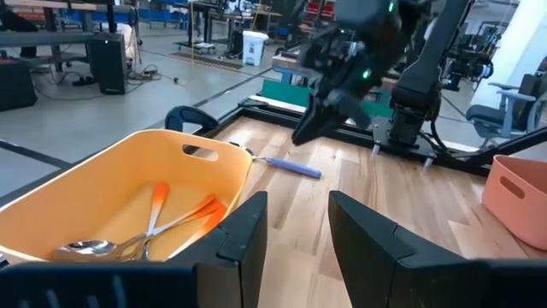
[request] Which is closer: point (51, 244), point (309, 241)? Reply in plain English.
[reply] Of the two, point (51, 244) and point (309, 241), the one nearest the camera is point (51, 244).
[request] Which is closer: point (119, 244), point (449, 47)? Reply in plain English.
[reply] Of the two, point (119, 244) and point (449, 47), the one nearest the camera is point (119, 244).
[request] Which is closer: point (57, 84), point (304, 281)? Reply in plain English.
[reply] Of the two, point (57, 84) and point (304, 281), the one nearest the camera is point (304, 281).
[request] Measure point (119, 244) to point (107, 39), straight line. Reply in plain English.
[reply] Measured in 3D, the distance from point (119, 244) to point (107, 39) is 137.3in.
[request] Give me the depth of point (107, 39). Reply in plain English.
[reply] The range from the camera to point (107, 39) is 118.2in.
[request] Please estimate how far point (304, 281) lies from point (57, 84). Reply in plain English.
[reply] Point (304, 281) and point (57, 84) sit about 154.8in from each other.
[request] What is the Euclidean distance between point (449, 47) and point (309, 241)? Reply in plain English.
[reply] The distance separating point (449, 47) and point (309, 241) is roughly 17.6in.
